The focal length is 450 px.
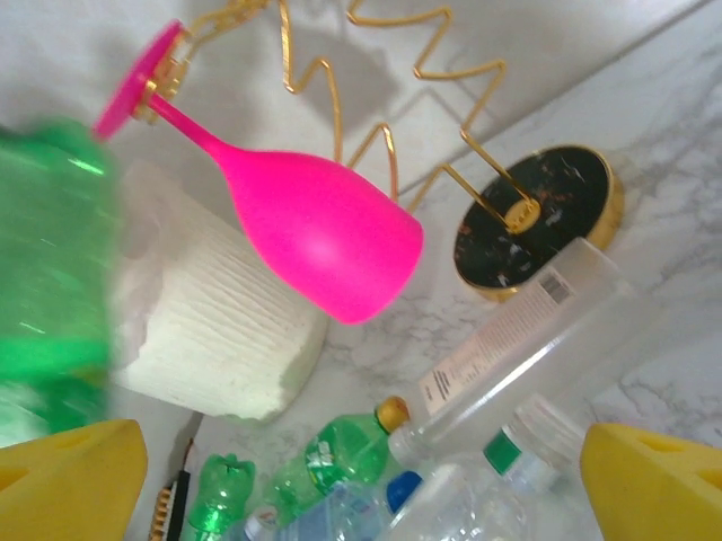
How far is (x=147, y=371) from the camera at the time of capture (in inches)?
18.92

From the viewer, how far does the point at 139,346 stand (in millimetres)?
455

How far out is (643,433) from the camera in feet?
0.276

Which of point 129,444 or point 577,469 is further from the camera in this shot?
point 577,469

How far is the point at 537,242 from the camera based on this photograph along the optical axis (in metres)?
0.361

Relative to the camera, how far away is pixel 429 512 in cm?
26.5

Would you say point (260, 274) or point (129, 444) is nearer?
point (129, 444)

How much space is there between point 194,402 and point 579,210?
0.469m

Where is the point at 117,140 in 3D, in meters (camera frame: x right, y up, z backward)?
(-0.366, 0.202, -0.664)

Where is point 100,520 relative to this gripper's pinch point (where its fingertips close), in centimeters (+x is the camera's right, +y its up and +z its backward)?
(-4.8, -0.9, 1.3)

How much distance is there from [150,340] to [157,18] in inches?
14.11

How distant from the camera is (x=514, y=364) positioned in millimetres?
278

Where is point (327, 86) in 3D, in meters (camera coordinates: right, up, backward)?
(-0.039, 0.224, -0.526)

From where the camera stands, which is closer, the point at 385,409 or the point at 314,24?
the point at 385,409

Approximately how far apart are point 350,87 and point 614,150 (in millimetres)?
295

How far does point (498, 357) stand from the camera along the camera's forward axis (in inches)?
11.20

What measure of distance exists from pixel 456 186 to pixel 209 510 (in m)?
0.461

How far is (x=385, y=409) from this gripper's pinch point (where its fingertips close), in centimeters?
27.6

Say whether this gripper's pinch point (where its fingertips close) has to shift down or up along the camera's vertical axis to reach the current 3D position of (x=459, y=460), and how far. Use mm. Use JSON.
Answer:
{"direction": "down", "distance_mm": 80}

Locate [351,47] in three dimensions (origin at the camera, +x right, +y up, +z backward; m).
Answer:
(-0.010, 0.248, -0.484)

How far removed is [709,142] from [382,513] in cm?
35.4

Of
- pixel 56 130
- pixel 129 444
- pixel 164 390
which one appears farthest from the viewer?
pixel 164 390

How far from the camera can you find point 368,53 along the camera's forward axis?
0.486 meters

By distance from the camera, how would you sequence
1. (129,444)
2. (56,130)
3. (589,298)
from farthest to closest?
(589,298) → (56,130) → (129,444)

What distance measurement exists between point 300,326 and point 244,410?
0.417 ft

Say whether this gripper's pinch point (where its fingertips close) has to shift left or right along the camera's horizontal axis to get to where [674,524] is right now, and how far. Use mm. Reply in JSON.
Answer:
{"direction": "right", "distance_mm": 47}

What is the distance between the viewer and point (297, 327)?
0.559 meters
